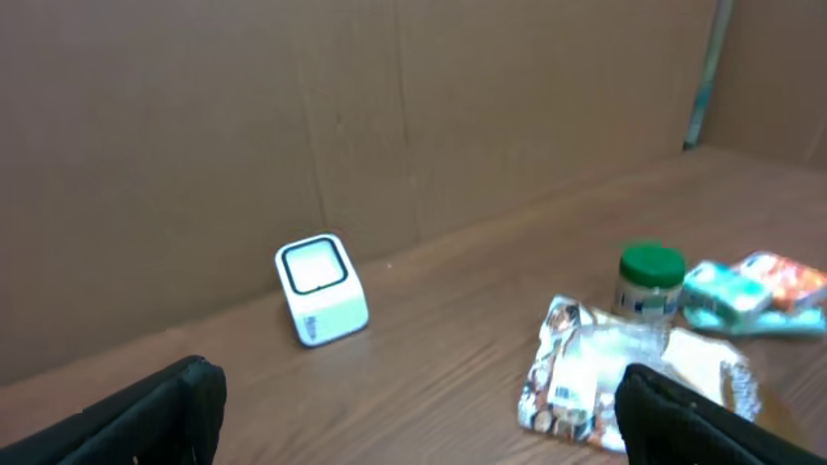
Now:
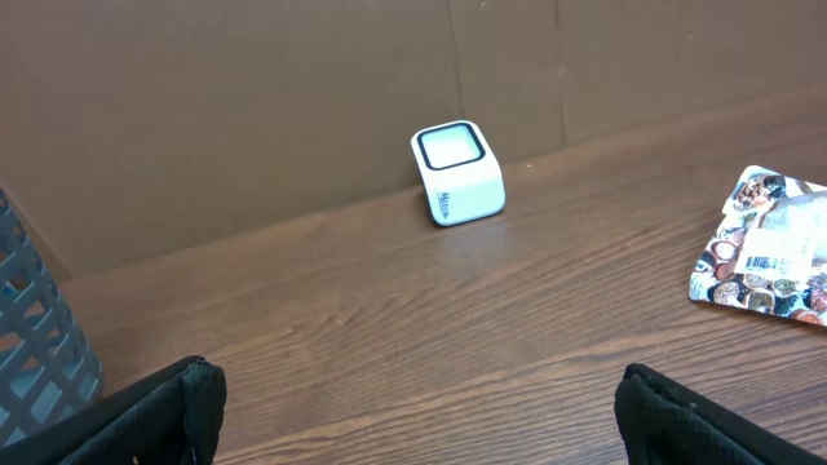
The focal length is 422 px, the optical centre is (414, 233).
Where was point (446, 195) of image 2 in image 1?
[312, 319]
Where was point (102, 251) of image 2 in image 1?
out of view
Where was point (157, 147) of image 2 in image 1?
out of view
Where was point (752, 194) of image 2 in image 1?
[559, 319]
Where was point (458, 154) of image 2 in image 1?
[322, 275]
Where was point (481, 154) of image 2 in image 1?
[344, 275]
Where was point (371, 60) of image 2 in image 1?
[229, 177]
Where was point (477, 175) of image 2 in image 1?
[341, 295]
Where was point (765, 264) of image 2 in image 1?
[566, 394]
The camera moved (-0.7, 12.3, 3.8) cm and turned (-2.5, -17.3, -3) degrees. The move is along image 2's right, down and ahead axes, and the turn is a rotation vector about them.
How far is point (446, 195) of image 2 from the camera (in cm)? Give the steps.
Same point in image 1: (312, 319)
Lens distortion: small
Without the rotation = (312, 319) rotated by (2.5, 17.3, 3) degrees = (438, 296)
Disparity in y = 296 − 195 = 101 px
Pixels from centre = 296 − 233 = 63 px
Depth = (focal length × move down − pixels from centre × move ahead) ÷ disparity = (422 × 12.3 − 63 × 3.8) ÷ 101 = (5190.6 − 239.4) ÷ 101 = 4951.2 ÷ 101 = 49.0 cm
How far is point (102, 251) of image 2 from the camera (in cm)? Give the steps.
Same point in image 1: out of view, so can't triangulate
Estimated depth ≈ 64.6 cm
